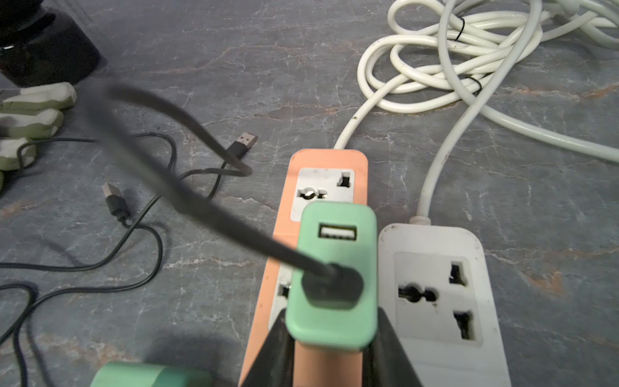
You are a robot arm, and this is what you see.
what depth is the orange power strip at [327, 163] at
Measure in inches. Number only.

6

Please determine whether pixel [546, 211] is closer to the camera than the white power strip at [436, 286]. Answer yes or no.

no

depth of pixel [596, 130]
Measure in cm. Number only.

17

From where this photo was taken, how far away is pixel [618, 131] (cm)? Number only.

17

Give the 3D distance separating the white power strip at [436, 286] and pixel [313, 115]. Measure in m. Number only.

0.16

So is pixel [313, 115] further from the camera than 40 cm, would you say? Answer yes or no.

no

